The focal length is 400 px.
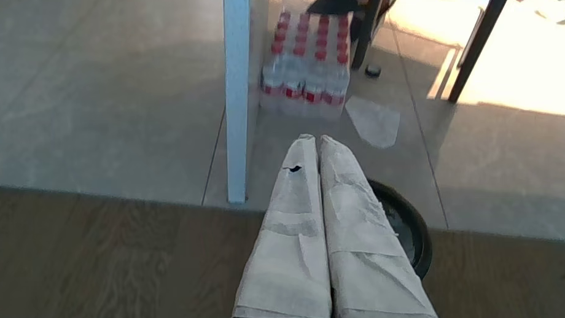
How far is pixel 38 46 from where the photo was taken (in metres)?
1.387

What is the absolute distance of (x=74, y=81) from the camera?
4.153 ft

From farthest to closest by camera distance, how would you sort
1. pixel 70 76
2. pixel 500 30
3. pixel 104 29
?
pixel 500 30 → pixel 104 29 → pixel 70 76

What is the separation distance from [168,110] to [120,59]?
0.334 metres

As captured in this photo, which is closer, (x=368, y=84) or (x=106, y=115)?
(x=106, y=115)

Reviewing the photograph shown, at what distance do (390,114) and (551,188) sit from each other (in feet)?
1.633

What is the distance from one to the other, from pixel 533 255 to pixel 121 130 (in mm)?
1124

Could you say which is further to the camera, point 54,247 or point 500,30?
point 500,30

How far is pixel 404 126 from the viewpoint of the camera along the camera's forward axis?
4.091ft

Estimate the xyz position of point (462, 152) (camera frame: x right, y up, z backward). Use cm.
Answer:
(53.2, 1.8, -119.1)

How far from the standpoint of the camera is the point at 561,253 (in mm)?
971

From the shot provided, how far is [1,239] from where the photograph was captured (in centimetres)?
85.7

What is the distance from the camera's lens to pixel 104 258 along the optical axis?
2.789 feet

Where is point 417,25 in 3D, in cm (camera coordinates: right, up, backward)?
(57.9, 57.2, -173.2)

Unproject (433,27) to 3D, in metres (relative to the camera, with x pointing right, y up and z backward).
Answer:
(0.649, 0.566, -1.736)

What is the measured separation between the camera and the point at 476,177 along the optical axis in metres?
1.122

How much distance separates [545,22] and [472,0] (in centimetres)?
33.9

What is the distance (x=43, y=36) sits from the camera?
143.5 cm

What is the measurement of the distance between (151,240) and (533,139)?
118.0 centimetres

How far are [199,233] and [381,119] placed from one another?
2.219 feet

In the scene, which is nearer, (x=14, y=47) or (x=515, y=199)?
(x=515, y=199)

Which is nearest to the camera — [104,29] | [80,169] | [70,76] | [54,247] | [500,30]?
[54,247]

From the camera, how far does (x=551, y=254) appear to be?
96.6cm
